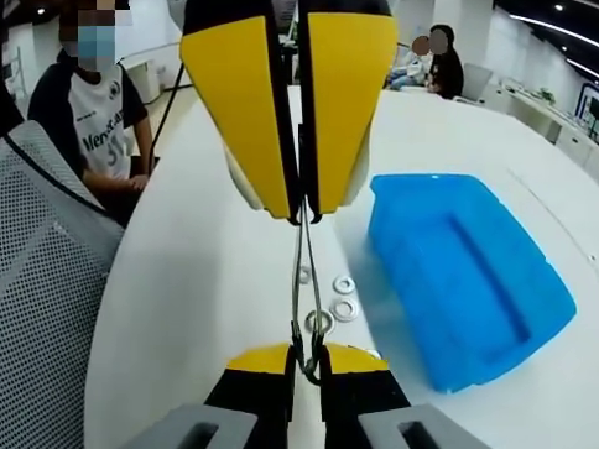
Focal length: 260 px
1. Tell me: the surface at <219, 99> or the surface at <350, 377>, which is nearer the camera?
[A] the surface at <350, 377>
[B] the surface at <219, 99>
[B]
2. How far does the surface at <147, 32> lie from the point of view of this shot?
[A] 2813 mm
[B] 1785 mm
[A]
3. what depth is the surface at <369, 228> at
[A] 369 mm
[B] 222 mm
[C] 133 mm
[D] 615 mm
[B]
4. camera distance: the surface at <405, 261> less than the surface at <475, 31>?
[A] No
[B] Yes
[B]
5. What depth does the camera see the surface at <413, 312> at?
[A] 152 mm
[B] 298 mm
[A]
6. How far is the surface at <369, 228> located from the surface at <475, 31>?
[A] 4699 mm
[B] 10021 mm
[A]
